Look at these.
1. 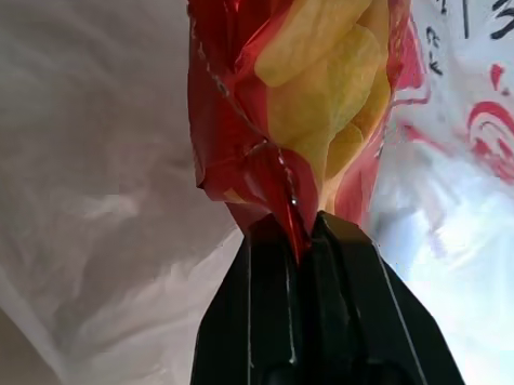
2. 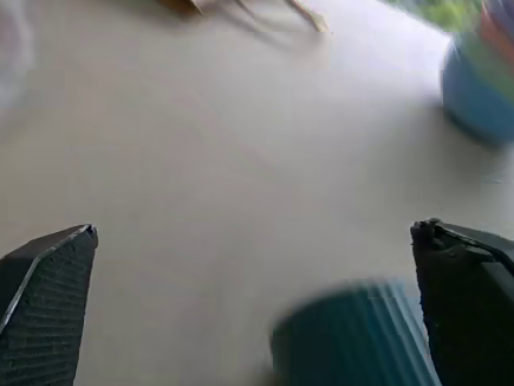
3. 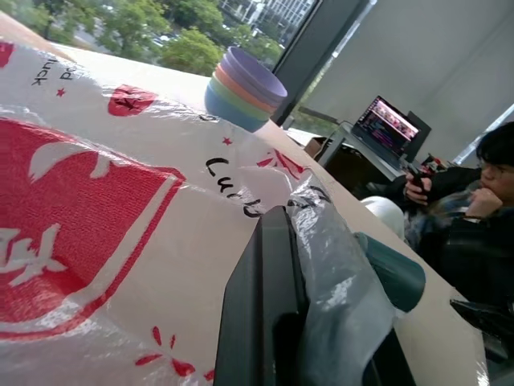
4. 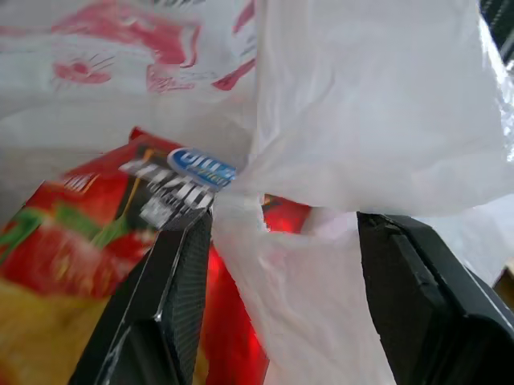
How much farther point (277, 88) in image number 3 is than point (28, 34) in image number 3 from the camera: 196 mm.
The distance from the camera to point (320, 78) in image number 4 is 96 mm.
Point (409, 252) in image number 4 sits 69 mm from the camera.
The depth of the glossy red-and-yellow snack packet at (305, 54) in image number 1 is 75 mm.
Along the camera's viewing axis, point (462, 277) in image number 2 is 83 mm out.
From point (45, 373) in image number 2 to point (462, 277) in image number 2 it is 70 mm.
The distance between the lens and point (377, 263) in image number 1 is 71 mm.
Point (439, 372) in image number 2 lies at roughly 90 mm from the camera.
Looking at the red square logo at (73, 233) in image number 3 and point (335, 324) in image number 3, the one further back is the red square logo at (73, 233) in image number 3.
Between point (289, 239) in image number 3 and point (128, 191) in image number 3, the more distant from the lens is point (128, 191) in image number 3.
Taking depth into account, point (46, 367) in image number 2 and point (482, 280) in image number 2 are 70 mm apart.
